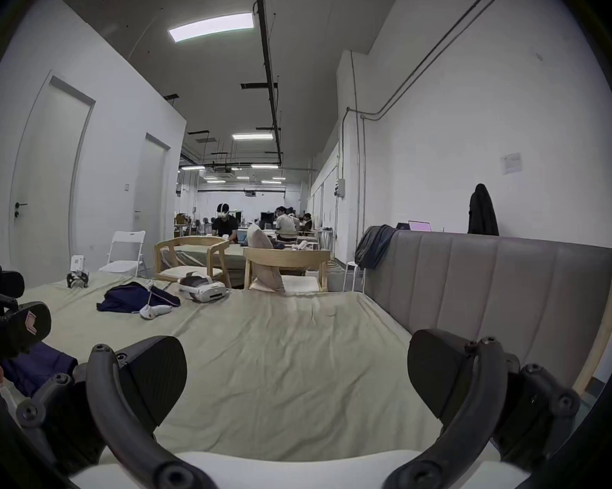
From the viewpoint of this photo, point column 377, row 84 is 10.4 feet away.
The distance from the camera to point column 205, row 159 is 24.0 feet.
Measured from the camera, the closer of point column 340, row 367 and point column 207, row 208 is point column 340, row 367.
